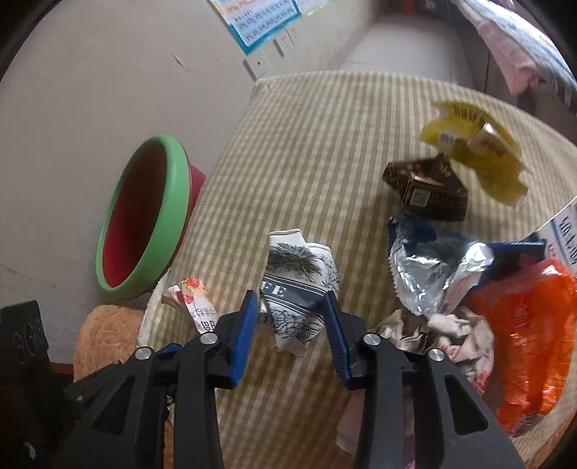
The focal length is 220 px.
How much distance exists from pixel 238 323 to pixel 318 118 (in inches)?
8.44

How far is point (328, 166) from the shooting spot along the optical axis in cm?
19.1

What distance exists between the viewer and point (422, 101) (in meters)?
0.175

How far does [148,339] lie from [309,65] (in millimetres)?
1041

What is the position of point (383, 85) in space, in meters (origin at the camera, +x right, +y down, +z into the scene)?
(0.113, -0.190, 0.199)

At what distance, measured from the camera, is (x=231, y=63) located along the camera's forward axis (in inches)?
18.13

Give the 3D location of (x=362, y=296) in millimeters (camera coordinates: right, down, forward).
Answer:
(52, 38, 148)

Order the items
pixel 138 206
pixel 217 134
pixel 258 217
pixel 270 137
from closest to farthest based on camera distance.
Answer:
1. pixel 258 217
2. pixel 270 137
3. pixel 138 206
4. pixel 217 134

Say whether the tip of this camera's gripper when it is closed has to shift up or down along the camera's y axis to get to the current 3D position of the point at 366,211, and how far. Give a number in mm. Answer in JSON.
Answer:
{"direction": "up", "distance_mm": 62}

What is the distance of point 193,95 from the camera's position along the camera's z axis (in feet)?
1.413

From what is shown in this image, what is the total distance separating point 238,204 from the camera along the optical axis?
0.692 feet

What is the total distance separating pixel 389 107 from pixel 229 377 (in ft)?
0.853

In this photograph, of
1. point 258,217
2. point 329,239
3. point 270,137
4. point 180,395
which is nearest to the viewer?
point 180,395

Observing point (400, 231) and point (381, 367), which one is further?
point (400, 231)

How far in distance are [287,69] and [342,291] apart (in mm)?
834

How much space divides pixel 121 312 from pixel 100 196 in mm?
316

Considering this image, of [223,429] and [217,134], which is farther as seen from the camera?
[217,134]

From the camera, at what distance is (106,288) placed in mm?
219

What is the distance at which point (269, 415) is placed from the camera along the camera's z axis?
0.461 ft

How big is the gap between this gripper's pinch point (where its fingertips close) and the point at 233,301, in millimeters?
73

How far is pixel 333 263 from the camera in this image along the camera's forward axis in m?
0.136

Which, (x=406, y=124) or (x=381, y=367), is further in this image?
(x=406, y=124)

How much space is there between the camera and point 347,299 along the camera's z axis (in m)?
0.151

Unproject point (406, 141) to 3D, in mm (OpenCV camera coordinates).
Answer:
(110, -94, 169)

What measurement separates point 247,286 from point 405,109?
0.237 metres

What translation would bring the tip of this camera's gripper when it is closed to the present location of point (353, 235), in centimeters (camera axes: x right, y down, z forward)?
(4.8, -4.3, 3.5)

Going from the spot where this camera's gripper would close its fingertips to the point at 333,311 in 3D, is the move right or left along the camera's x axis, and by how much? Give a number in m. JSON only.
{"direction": "right", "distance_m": 0.020}
